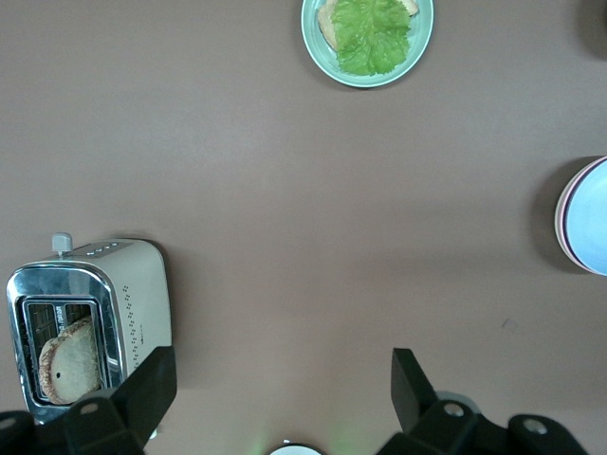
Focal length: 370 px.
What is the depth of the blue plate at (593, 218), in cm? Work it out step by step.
Real size ≈ 14.2 cm
Edges: (585, 174), (585, 265)
Apparent size = 265 - 174 = 91 px
Depth = focal length · real size / apparent size = 370 · 14.2 / 91 = 57.7 cm
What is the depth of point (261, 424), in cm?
69.7
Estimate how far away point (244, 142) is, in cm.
60.7
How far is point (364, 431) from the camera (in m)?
0.691
